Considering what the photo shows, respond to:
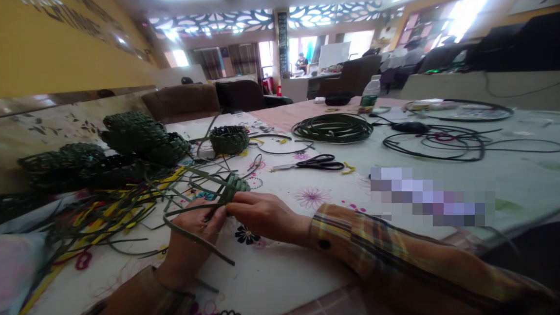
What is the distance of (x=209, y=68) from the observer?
458.2 cm

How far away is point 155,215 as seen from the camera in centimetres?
30.8

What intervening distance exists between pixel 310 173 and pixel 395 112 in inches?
29.63

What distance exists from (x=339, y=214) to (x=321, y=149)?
13.75 inches

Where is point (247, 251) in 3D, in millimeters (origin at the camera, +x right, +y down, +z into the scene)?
(-57, 214, 250)

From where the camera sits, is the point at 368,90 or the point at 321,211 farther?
the point at 368,90

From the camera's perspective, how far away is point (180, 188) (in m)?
0.417

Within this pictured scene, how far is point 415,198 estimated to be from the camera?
38.3 cm

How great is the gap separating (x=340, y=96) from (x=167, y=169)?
3.856 feet

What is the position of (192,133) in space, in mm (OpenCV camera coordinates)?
(-475, -175, 755)

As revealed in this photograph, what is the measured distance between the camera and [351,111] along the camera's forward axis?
97.2 centimetres

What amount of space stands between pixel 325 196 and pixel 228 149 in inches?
14.48

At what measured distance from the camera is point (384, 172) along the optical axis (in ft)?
1.360

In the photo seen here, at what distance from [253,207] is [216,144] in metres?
0.415

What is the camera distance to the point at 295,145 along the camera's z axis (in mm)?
606

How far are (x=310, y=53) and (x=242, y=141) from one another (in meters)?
6.921

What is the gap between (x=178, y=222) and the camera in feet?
0.599

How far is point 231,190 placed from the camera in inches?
9.91

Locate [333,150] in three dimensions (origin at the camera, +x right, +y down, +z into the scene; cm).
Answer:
(17.8, -3.3, 57.3)

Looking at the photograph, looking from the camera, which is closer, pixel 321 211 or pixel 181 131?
pixel 321 211
